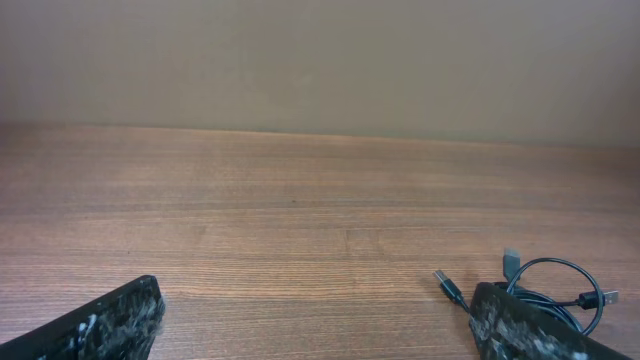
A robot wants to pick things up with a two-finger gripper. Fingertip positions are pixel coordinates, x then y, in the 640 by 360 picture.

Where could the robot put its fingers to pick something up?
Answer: [[564, 291], [624, 314]]

